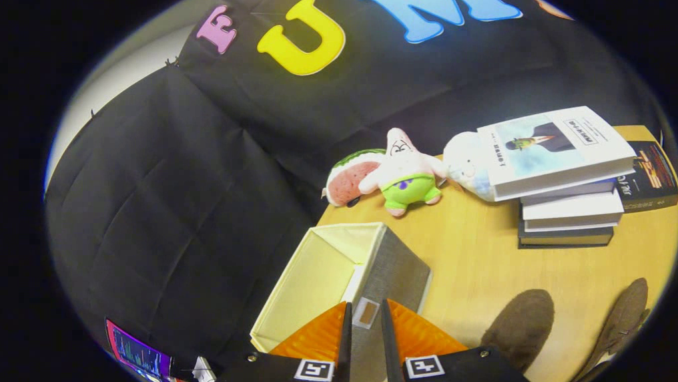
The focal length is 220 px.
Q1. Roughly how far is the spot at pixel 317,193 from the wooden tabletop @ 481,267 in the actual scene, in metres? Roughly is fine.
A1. Around 0.98 metres, point to point.

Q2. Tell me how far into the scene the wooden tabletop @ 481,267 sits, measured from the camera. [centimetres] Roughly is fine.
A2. Depth: 28 centimetres.

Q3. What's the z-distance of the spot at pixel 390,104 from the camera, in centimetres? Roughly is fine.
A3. It's roughly 59 centimetres from the lens.

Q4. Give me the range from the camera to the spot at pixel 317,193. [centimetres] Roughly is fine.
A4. Looks like 119 centimetres.

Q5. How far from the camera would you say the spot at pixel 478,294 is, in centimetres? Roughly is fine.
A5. It's roughly 25 centimetres from the lens.

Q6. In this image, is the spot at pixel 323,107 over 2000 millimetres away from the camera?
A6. no

